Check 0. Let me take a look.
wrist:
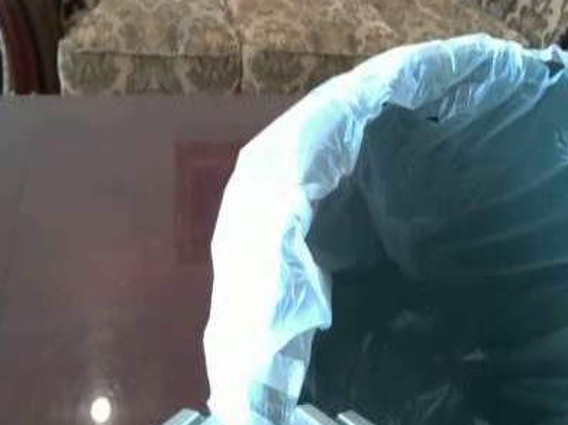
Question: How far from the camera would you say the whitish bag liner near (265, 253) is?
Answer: Approximately 19.1 centimetres

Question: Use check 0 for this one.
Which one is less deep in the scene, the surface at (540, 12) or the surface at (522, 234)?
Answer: The surface at (522, 234)

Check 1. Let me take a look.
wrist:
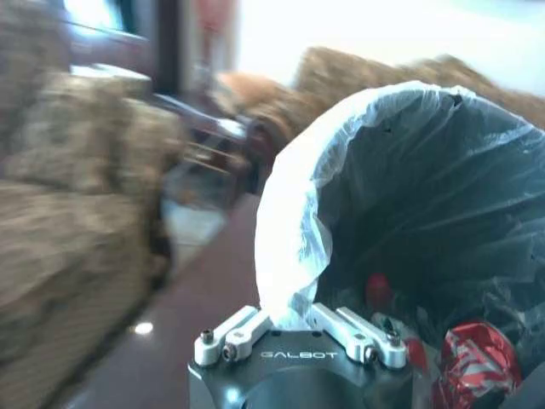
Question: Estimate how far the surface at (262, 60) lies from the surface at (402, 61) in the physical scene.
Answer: Approximately 108.0 centimetres

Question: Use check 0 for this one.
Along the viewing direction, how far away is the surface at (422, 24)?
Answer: Approximately 166.7 centimetres

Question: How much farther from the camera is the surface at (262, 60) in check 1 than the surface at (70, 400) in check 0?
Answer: 179.8 centimetres

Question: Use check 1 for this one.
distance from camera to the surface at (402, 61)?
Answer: Approximately 198.8 centimetres

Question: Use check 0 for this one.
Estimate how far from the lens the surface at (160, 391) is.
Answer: Approximately 54.0 centimetres

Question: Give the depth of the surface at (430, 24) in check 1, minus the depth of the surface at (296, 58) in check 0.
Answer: 45.3 centimetres

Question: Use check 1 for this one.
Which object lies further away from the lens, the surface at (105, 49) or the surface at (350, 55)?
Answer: The surface at (105, 49)

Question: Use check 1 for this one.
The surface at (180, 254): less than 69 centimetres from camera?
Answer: No

